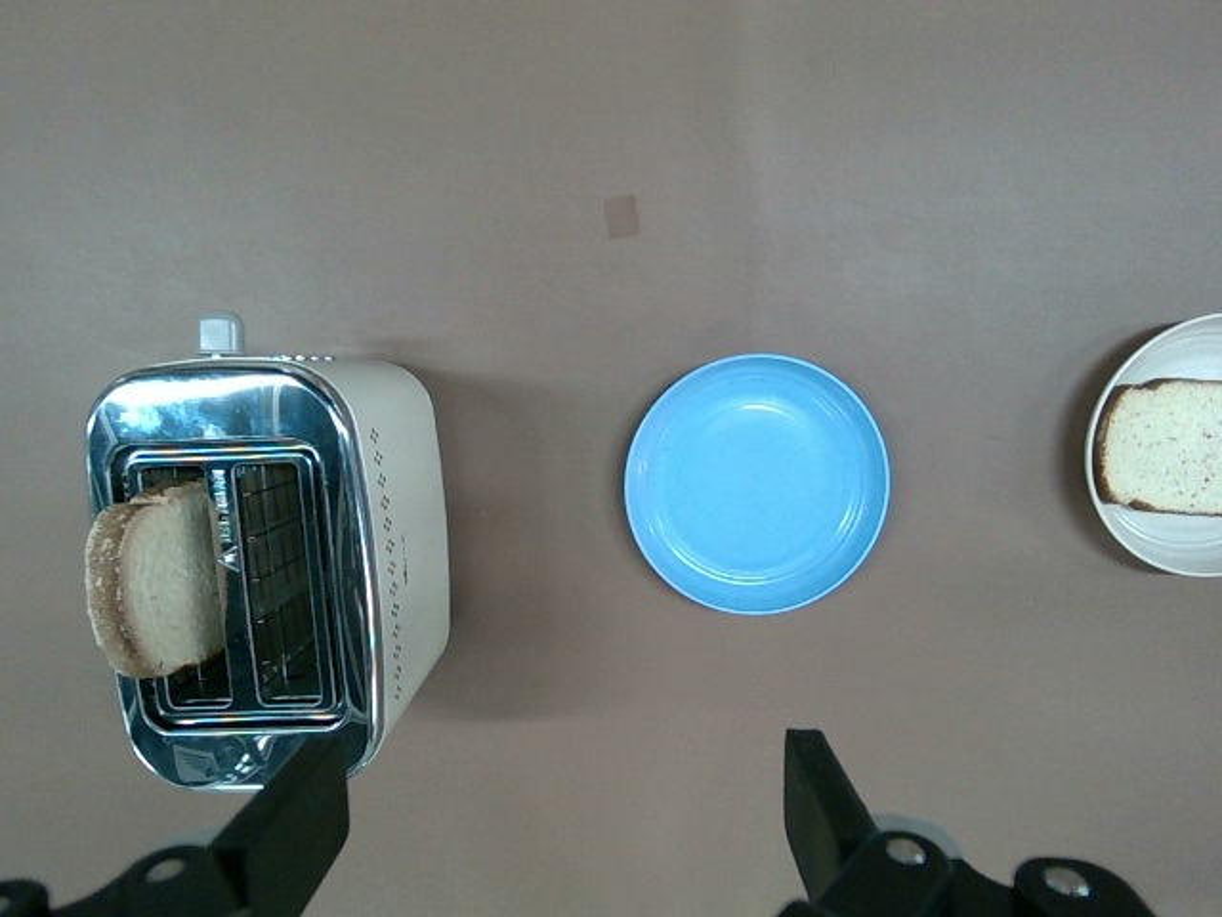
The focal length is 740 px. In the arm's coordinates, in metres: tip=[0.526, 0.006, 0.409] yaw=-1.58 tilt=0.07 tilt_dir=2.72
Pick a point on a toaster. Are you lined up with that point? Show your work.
Toaster: at (392, 553)
Where the gripper would land: (619, 462)
Gap right in the image ≈ -0.133 m
Gap up in the image ≈ -0.030 m
Image right, in the arm's axes = (cos(yaw), sin(yaw)) = (cos(-1.58), sin(-1.58)) = (-0.009, -1.000)
Image up, in the arm's axes = (-sin(yaw), cos(yaw)) = (1.000, -0.009)
Move = gap right × image right + gap up × image up = -0.133 × (-0.009, -1.000) + (-0.030) × (1.000, -0.009) = (-0.029, 0.133) m
Goal = tip + move = (0.526, 0.006) + (-0.029, 0.133) = (0.497, 0.139) m
Distance to move = √((-0.029)² + 0.133²) = 0.136 m
Lined up (within 0.02 m)? 0.136 ≥ 0.02, so no
